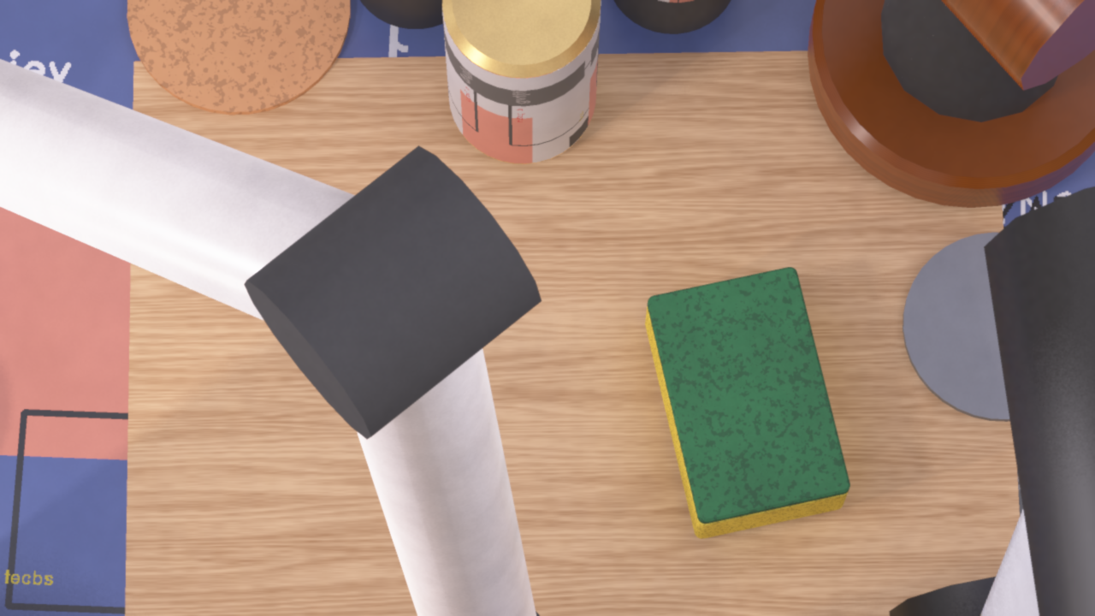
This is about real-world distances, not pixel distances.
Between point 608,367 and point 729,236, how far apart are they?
0.08 metres

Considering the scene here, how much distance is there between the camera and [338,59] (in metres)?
1.56

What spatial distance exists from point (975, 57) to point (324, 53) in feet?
0.99

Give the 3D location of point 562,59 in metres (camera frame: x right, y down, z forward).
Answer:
(0.006, -0.103, 1.437)

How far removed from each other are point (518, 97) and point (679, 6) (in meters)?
0.11

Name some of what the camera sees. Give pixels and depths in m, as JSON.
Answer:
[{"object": "sponge", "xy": [746, 402], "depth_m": 1.482}]

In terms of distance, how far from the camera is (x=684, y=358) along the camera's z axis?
4.881 ft

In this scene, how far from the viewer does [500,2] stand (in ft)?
4.73

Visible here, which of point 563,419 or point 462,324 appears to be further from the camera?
point 563,419

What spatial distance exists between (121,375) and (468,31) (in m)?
0.23

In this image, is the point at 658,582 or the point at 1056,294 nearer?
the point at 1056,294

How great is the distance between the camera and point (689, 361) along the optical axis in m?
1.49

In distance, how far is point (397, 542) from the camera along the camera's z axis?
1.09 meters

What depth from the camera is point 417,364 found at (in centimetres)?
88.9

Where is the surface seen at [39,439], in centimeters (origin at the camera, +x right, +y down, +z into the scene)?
(-22.2, 5.7, 151.5)

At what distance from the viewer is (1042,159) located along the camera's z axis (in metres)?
1.51

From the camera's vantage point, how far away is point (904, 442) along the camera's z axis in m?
1.52
